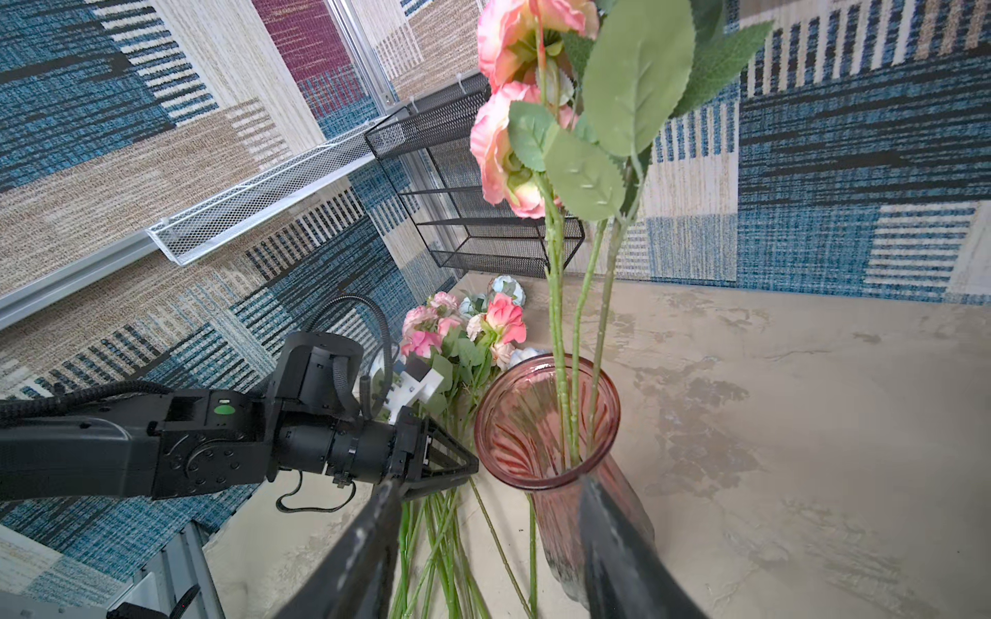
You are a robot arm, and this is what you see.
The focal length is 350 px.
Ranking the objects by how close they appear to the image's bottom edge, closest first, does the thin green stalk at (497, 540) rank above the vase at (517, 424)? Yes.
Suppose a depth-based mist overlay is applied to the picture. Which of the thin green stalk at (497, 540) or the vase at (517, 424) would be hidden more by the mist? The thin green stalk.
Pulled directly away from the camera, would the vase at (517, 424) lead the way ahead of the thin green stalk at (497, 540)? No.
